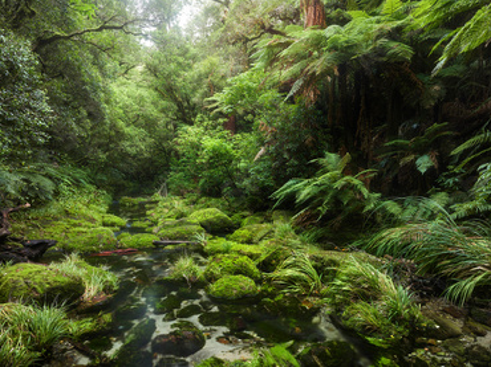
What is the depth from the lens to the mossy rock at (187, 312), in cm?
348.0
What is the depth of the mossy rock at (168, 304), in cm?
367.7
